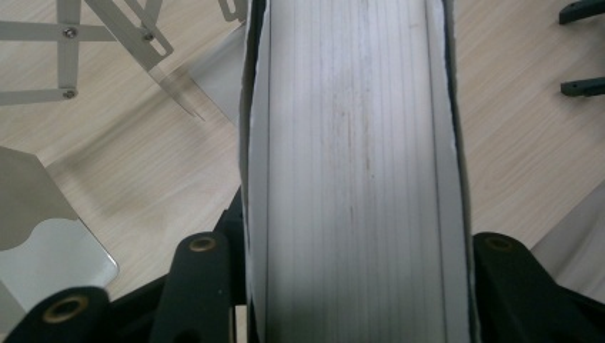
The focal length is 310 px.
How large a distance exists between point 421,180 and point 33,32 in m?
0.253

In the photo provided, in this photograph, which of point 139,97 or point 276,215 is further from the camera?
point 139,97

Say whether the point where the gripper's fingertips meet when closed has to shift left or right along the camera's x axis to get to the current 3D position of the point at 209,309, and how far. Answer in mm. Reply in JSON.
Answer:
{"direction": "left", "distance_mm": 26}

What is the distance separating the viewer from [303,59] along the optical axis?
0.234 ft

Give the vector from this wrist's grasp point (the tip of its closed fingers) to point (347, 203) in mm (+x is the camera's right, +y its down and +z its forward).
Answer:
(0, -1, -46)

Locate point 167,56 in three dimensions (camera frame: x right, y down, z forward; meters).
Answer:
(-0.133, -0.113, 0.303)

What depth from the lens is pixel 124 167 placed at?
30.4 cm

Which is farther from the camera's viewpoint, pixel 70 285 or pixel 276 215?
pixel 70 285

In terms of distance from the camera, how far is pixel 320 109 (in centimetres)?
7.0

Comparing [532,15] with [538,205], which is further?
[532,15]

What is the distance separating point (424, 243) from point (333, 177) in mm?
23

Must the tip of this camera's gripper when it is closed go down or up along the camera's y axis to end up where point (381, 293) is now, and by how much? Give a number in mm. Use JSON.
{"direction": "down", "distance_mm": 18}

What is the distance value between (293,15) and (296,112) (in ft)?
0.077

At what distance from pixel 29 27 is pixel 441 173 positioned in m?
0.254

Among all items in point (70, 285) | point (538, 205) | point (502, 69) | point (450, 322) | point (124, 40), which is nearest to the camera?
point (450, 322)

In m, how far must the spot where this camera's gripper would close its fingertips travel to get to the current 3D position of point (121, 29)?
0.219

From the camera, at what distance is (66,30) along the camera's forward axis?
210 mm

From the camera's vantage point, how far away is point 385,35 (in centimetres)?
7.0

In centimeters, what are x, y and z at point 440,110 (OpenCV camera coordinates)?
(3.0, -1.3, 6.6)

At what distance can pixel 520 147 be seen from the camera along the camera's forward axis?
1.050ft

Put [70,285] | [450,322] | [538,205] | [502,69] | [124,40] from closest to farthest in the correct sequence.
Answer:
[450,322]
[124,40]
[70,285]
[538,205]
[502,69]

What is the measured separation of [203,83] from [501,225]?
334mm

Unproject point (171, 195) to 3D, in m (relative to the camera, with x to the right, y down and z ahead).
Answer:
(-0.128, 0.023, 0.301)

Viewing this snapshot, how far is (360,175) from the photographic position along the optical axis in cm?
6.7

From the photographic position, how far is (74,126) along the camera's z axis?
12.15 inches

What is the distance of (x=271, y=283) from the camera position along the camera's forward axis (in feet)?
0.221
